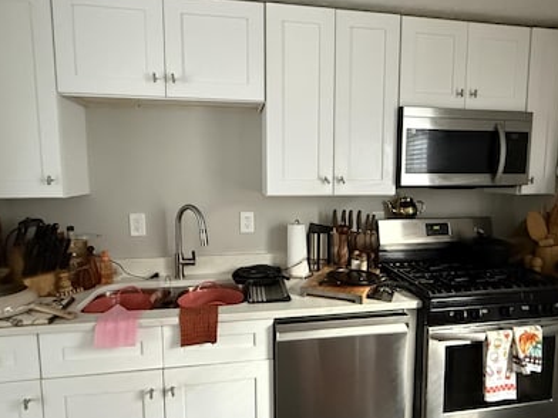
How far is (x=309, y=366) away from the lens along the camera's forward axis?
5.50 ft

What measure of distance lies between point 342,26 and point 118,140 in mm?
1371

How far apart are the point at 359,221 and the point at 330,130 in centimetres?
62

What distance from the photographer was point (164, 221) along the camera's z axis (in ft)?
7.35

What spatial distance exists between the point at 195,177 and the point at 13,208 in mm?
979

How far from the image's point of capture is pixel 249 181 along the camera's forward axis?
2277 millimetres

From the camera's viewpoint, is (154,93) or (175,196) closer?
(154,93)

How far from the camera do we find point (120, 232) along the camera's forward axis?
2.22m

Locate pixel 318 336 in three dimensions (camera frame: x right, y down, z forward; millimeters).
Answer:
(183, 573, 1663)

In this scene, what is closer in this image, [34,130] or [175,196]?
[34,130]

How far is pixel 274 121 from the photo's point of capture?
1932 millimetres

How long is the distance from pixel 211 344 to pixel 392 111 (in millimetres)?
1498

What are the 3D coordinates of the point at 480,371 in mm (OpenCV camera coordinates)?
(990, 796, 1753)

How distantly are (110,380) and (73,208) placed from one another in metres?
1.02

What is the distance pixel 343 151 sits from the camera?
2.01 meters

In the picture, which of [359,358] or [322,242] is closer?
[359,358]

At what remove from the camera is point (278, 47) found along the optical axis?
1891mm

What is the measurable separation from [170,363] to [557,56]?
104 inches

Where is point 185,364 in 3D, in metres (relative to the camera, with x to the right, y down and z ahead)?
(-0.40, 0.68, 1.64)

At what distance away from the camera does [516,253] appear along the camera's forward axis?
220 centimetres

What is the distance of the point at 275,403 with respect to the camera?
170 centimetres
